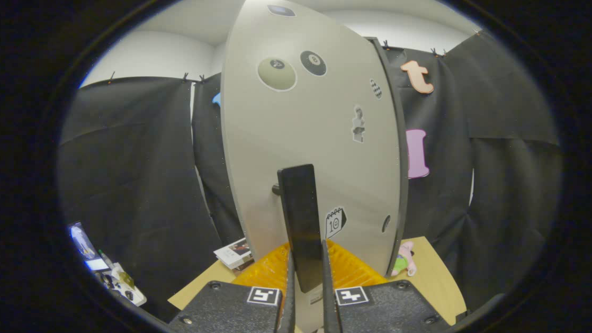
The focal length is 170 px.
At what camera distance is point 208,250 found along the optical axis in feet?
3.21

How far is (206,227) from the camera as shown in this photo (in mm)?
1030

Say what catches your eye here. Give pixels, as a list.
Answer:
- shoe cabinet door (306, 125)
- tan tabletop (440, 284)
- orange ribbed tray (275, 266)

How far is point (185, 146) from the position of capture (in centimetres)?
98.1

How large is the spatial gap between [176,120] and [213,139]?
33.9 cm

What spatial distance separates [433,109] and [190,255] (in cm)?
188.2

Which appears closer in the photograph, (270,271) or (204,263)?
(270,271)

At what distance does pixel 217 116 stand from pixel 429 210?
5.016 ft

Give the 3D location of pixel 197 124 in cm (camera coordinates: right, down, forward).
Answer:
(-72.0, -35.5, 105.4)

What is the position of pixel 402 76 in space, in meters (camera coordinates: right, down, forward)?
(0.618, -0.636, 0.727)

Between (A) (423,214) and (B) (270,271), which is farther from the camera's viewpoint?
(A) (423,214)

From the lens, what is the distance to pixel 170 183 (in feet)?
2.79

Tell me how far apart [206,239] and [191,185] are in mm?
461

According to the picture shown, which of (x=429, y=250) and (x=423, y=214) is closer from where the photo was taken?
(x=429, y=250)

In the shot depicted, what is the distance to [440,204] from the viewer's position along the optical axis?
729mm

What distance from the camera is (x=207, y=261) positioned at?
3.050ft

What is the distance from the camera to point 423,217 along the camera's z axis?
782mm

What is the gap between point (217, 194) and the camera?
105.6 cm
